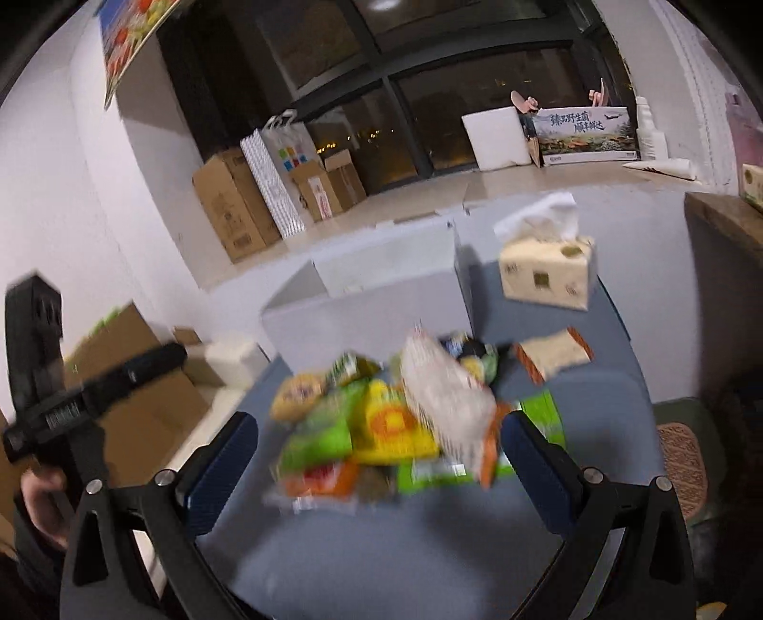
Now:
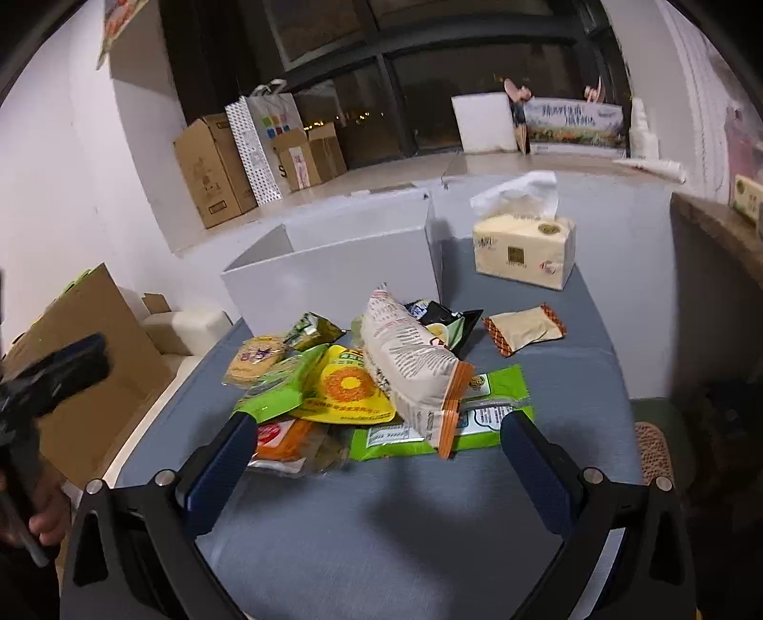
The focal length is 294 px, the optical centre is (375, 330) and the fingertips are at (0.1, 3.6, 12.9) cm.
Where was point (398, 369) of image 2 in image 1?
[439, 408]
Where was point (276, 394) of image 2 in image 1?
[325, 435]
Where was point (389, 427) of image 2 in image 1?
[433, 460]
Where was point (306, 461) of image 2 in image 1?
[357, 495]
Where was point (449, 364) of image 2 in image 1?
[489, 405]
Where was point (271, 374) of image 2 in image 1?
[316, 413]
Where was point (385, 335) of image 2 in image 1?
[425, 375]
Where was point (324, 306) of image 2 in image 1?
[361, 344]
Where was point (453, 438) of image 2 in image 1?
[493, 470]
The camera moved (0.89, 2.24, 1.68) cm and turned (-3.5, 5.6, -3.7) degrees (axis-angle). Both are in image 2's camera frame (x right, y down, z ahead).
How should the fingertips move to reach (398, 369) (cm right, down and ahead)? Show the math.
Same point in image 1: (439, 408)
Lens distortion: too large to triangulate
Estimated depth ≈ 20.1 cm
Right of the camera = (x - centre x) * depth / focal length = (398 - 375) * 20.1 / 294 = 1.6 cm
Down from the camera = (y - centre y) * depth / focal length = (369 - 330) * 20.1 / 294 = 2.7 cm
From the fingertips = (right, down, depth) - fingertips = (1.6, 2.7, 20.1) - (0.1, 3.6, 12.9) = (1.5, -0.9, 7.2) cm
Between the fingers? no
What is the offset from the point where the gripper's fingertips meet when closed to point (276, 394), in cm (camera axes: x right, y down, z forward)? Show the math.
Same point in image 1: (325, 435)
Lens distortion: too large to triangulate
Estimated depth ≈ 22.0 cm
Right of the camera ≈ -7.8 cm
Down from the camera ≈ 5.1 cm
From the fingertips = (right, down, depth) - fingertips = (-7.8, 5.1, 22.0) - (0.1, 3.6, 12.9) = (-7.9, 1.5, 9.1) cm
Between the fingers? no
